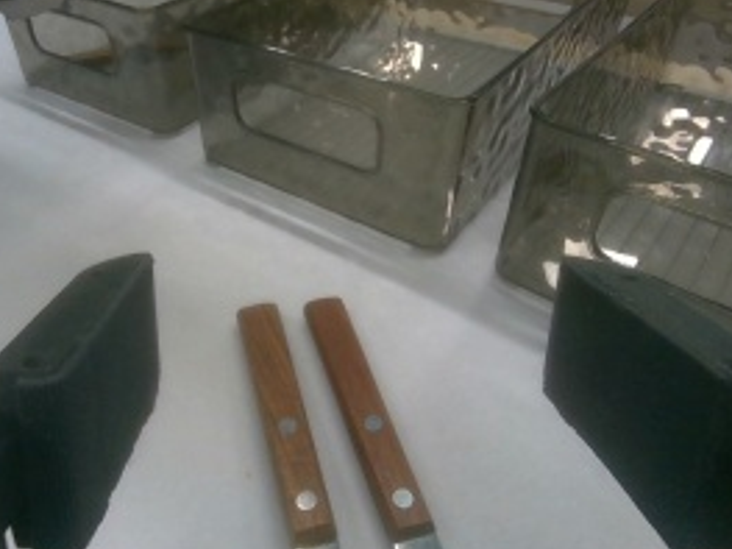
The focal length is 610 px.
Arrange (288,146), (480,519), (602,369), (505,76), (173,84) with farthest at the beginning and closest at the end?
(173,84) > (288,146) > (505,76) > (480,519) > (602,369)

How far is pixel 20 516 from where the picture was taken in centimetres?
6.6

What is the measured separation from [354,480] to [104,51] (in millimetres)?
285

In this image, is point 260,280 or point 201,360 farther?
point 260,280

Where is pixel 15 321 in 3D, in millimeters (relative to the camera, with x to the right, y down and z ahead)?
(-145, 20, 235)

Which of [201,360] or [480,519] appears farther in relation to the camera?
[201,360]

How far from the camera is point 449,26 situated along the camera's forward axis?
0.485 meters

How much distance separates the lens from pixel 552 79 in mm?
320

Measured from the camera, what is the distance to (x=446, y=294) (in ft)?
0.866

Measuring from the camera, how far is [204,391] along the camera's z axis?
0.217 metres

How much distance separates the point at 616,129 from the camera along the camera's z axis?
1.144ft

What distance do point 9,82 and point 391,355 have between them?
355mm

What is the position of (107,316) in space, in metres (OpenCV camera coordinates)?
(-0.034, 0.006, 0.076)

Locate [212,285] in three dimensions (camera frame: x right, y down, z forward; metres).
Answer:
(-0.067, 0.005, 0.259)

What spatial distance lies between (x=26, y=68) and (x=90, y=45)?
8.8 centimetres

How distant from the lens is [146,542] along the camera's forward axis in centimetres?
17.6

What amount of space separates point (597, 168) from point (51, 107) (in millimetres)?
337

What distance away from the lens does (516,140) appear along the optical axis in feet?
1.009

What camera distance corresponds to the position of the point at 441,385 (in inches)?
8.96

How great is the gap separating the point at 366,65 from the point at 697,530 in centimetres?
40.3

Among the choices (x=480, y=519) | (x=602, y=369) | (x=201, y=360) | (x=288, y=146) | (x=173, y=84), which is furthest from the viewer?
(x=173, y=84)

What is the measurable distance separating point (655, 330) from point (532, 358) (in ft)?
0.543
